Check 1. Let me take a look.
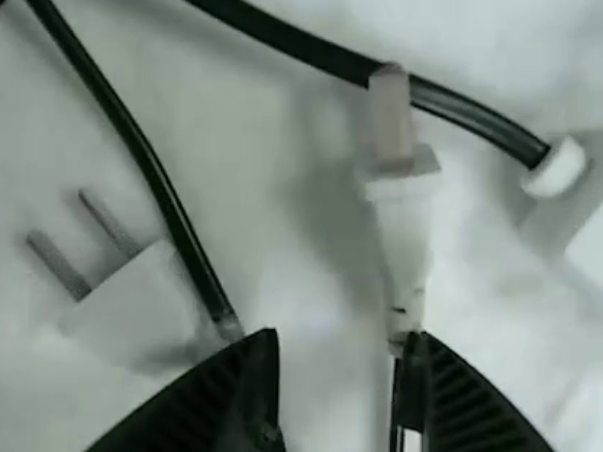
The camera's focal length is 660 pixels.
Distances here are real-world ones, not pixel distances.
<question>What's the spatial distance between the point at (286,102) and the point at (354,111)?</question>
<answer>about 1.3 cm</answer>
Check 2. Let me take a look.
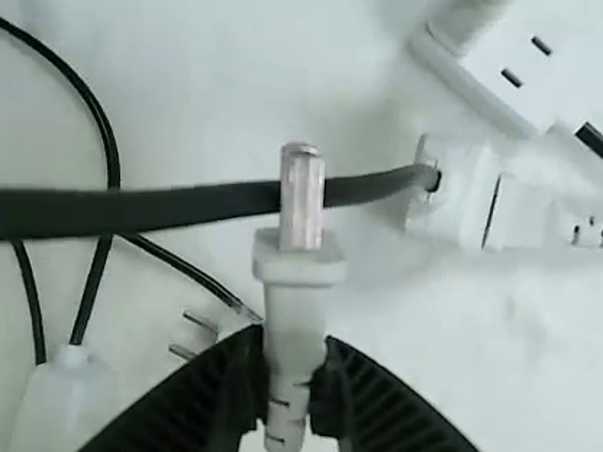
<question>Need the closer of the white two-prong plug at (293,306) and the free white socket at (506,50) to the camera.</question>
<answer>the white two-prong plug</answer>
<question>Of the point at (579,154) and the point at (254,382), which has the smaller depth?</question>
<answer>the point at (254,382)</answer>
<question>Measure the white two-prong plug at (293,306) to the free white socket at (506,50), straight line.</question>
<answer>about 11.3 cm</answer>
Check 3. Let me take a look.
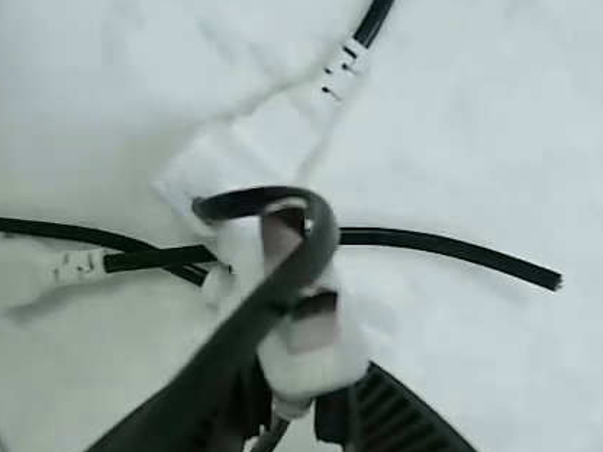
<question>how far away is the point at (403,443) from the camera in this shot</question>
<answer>about 10.0 cm</answer>
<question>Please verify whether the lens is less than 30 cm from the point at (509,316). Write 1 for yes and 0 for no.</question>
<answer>1</answer>
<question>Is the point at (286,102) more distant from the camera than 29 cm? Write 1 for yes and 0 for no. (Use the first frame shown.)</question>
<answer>0</answer>
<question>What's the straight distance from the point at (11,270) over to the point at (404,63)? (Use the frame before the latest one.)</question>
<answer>about 15.0 cm</answer>
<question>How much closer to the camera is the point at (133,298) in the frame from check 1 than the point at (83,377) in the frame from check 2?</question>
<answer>8.1 cm</answer>
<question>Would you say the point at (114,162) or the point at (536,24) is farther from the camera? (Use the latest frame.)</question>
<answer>the point at (114,162)</answer>
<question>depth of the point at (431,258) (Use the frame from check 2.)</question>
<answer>about 21.5 cm</answer>
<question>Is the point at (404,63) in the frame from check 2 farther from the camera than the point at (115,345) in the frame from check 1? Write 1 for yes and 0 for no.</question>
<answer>1</answer>
